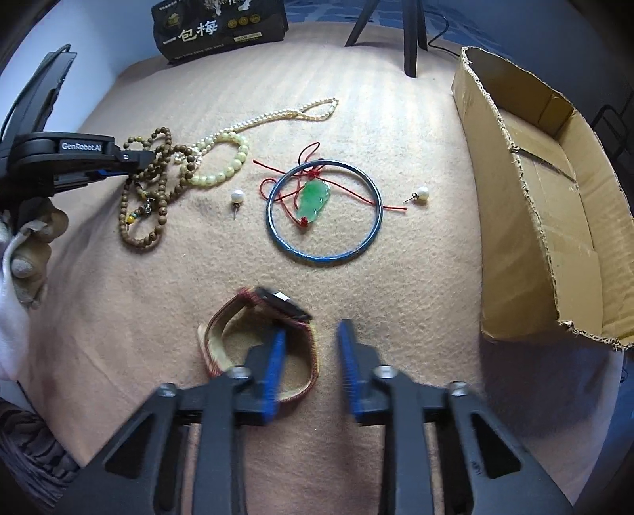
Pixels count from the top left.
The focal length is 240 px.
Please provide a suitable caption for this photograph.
Assorted jewelry and a watch lie on a beige cloth beside an open cardboard box, with gripper jaws in the foreground.
Measure the red-strapped watch located at (276, 305) to the point at (166, 204), straight line. No need to be exact.
about 12 cm
How far is the green jade pendant located at (312, 197) from me, looking through this camera? No need to be exact.
about 14 cm
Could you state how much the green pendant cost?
The price of the green pendant cannot be determined from the photograph.
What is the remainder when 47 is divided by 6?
The remainder when 47 is divided by 6 is 5.
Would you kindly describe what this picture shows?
The picture shows a beige cloth-covered surface holding beaded strands, pearl earrings, a blue bangle, a green pendant on a red cord and a watch, with an open cardboard box on the right, a black package at the back, dark gripper jaws in the foreground and a gloved hand beside another black device on the left.
